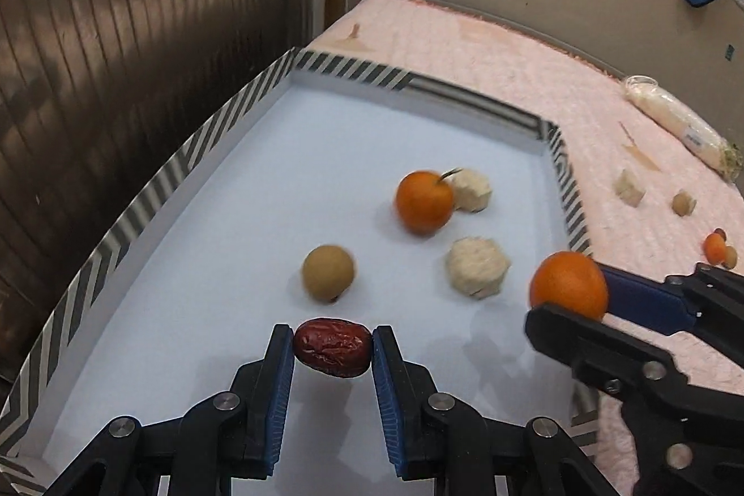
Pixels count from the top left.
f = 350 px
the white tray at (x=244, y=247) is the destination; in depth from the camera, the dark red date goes farther
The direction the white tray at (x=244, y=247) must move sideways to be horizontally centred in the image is right.
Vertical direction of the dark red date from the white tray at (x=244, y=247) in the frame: down
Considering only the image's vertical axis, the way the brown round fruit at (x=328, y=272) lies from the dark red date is up.
